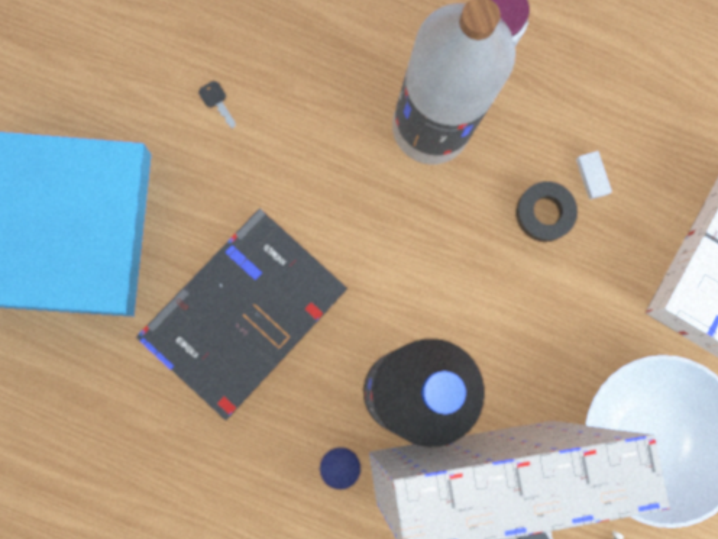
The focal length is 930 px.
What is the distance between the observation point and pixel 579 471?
26.75 inches

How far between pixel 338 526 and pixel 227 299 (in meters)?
0.262

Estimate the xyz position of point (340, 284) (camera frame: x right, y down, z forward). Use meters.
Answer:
(-0.019, 0.016, 0.987)

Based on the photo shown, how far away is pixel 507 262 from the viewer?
3.314 ft

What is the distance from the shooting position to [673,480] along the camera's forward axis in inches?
38.54

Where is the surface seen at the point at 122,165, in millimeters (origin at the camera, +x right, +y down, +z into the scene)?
(-242, -106, 956)

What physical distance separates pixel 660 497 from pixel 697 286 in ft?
1.108

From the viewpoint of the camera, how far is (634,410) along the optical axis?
99.2cm

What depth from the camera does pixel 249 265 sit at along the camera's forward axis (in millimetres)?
985

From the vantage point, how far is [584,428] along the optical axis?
83.5 cm

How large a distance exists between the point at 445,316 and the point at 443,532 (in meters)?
0.359

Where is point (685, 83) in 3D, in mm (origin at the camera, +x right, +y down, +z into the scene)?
(374, -213, 1047)

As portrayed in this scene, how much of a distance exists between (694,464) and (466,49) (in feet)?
1.718

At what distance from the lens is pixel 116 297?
0.938 metres

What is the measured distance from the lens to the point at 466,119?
85.3 cm

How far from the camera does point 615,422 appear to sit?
989 mm
